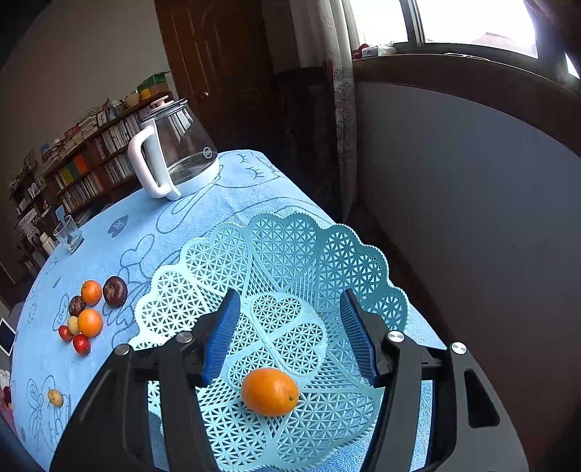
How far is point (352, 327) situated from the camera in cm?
9.6

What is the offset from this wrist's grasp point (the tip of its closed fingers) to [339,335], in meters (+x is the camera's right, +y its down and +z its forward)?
(0.041, 0.044, 0.038)

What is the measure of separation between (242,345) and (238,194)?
0.837ft

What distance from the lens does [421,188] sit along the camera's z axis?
0.67 metres

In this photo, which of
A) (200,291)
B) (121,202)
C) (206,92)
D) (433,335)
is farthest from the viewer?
(206,92)

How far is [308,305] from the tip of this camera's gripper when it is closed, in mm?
77

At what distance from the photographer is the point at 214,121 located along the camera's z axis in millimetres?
1594

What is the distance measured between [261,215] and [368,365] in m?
0.17

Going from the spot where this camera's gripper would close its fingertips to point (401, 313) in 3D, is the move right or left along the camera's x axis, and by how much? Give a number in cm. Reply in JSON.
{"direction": "right", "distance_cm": 7.2}

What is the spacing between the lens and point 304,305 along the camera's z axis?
199 millimetres

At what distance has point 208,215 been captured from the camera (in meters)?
0.34

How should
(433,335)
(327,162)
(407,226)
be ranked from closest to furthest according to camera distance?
(433,335) → (407,226) → (327,162)

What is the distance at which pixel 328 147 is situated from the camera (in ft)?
3.43

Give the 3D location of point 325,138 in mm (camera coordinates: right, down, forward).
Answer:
(189, -490, 1022)

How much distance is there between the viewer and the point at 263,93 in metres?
1.52

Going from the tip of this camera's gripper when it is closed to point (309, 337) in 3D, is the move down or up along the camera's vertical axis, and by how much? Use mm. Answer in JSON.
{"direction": "down", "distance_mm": 48}

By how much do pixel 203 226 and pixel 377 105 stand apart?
2.663 feet

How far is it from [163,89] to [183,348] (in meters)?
1.88

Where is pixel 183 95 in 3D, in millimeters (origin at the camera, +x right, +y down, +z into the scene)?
(-845, -1147, 1389)

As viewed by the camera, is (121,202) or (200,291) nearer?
(200,291)

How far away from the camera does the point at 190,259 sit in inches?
8.23

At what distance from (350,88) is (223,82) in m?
1.15

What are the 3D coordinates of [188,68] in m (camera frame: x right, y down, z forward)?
(-0.785, -1.342, 1.252)

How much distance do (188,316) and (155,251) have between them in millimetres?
159

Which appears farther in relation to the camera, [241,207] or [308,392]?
[241,207]

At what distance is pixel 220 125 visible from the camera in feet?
5.33
